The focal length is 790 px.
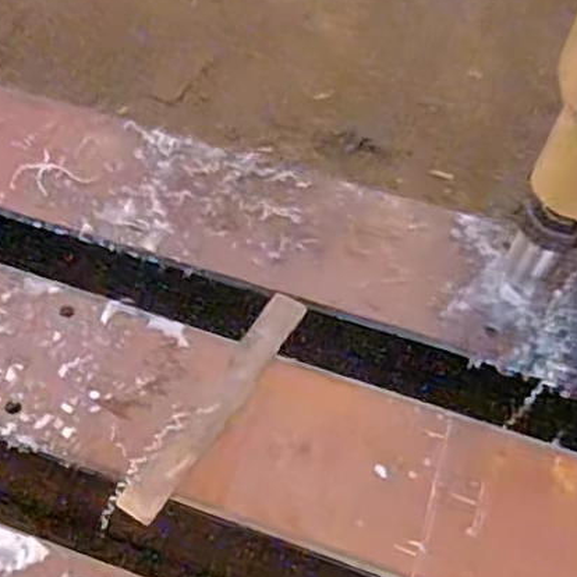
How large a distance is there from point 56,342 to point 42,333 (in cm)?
1.5

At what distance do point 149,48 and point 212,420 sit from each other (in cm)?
41.6

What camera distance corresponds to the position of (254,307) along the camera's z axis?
0.68m

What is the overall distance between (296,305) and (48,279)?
218mm

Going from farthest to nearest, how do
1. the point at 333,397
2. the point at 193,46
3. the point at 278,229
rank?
the point at 193,46 > the point at 278,229 > the point at 333,397

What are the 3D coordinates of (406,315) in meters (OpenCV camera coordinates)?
(0.101, 0.024, 0.701)

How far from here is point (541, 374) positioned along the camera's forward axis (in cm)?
66.6

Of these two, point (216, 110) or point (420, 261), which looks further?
point (216, 110)

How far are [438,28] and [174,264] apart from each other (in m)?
0.34

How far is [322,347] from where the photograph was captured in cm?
68.0

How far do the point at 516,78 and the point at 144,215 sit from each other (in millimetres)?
359

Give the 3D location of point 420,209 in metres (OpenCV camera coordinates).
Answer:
(0.122, -0.073, 0.763)

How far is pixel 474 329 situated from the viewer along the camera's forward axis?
69.5cm

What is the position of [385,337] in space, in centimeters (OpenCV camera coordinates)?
(8.3, 4.3, 69.2)

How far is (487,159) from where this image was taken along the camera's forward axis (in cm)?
76.7

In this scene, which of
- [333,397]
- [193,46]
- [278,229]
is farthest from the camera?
[193,46]

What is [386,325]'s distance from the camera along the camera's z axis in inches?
27.43

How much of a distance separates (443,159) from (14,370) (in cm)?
44.0

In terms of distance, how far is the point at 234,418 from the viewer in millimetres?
627

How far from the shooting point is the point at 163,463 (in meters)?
0.58

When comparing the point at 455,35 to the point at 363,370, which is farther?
the point at 455,35

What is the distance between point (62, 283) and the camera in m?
0.68

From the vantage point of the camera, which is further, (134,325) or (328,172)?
(328,172)
